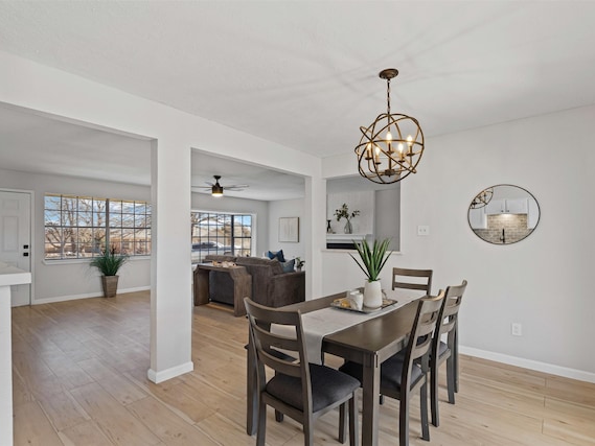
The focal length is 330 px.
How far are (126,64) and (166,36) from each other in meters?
0.52

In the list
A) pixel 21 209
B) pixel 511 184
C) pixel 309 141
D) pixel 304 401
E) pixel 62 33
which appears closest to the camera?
pixel 304 401

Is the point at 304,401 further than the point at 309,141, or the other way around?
the point at 309,141

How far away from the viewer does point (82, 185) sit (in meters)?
6.41

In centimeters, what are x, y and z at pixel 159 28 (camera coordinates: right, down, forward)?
(-77, -109, 184)

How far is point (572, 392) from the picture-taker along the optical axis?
2.67 meters

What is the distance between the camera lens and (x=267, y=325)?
2.09 meters

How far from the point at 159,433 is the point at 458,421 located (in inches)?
78.9

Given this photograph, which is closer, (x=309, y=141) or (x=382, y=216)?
(x=309, y=141)

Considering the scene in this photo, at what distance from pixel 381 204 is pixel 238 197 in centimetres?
426

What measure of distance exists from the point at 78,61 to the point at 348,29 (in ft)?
5.84

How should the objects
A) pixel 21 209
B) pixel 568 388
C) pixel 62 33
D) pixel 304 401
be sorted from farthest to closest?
pixel 21 209 → pixel 568 388 → pixel 62 33 → pixel 304 401

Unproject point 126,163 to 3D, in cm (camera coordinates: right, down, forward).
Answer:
(-263, -92, 505)

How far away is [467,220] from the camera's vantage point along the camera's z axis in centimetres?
353

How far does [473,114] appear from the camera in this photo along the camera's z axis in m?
3.09

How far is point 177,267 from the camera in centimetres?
299

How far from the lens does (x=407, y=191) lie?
13.1ft

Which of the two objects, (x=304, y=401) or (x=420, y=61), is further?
(x=420, y=61)

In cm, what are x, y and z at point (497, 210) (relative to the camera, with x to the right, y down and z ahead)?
(205, -13, 334)

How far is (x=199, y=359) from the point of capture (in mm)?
3302

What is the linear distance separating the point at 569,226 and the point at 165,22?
11.7 ft

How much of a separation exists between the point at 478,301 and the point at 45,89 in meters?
4.20

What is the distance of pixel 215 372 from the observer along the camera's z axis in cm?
302
